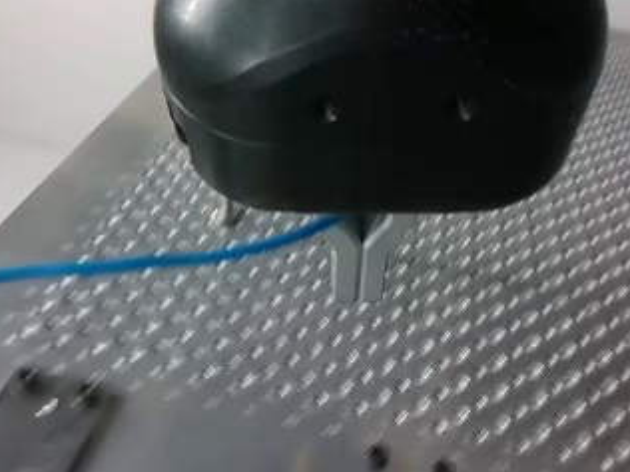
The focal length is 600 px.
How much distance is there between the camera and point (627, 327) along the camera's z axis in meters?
0.366

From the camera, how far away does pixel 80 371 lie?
1.000 feet

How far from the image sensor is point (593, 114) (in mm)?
583

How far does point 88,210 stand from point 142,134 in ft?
0.339

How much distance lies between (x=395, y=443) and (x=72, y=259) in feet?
0.713

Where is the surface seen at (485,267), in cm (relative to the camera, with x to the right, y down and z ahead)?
(11.1, 2.1, 39.7)

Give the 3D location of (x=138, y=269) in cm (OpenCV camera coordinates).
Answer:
(-10.6, 2.0, 36.4)

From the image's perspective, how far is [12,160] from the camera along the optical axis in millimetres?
1627

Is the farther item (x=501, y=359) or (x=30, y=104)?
(x=30, y=104)

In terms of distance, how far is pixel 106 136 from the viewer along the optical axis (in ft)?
1.565

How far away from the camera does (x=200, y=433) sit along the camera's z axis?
0.934 ft

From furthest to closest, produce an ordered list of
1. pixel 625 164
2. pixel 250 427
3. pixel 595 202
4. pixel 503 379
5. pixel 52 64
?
pixel 52 64, pixel 625 164, pixel 595 202, pixel 503 379, pixel 250 427

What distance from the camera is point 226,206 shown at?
0.405 m

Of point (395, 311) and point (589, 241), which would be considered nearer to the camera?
point (395, 311)

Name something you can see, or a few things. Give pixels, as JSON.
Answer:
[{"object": "blue cable", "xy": [130, 263]}]

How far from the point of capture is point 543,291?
0.384m

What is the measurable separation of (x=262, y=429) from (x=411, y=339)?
10.2 cm

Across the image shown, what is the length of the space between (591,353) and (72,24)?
56.19 inches
